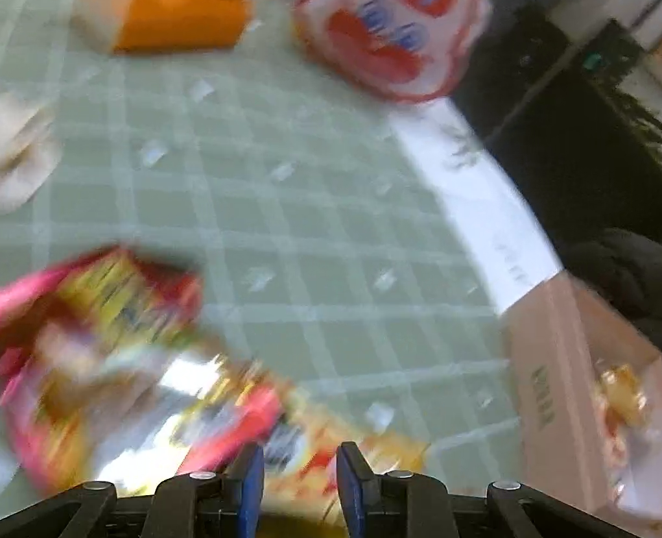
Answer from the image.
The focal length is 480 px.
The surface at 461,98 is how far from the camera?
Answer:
The range from the camera to the surface at 461,98 is 2287 mm.
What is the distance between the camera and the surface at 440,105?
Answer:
Relative to the camera, the surface at 440,105 sits at a depth of 637 mm.
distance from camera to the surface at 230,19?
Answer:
The image puts the surface at 230,19 at a depth of 422 mm.
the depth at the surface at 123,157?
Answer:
The surface at 123,157 lies at roughly 288 mm from the camera.
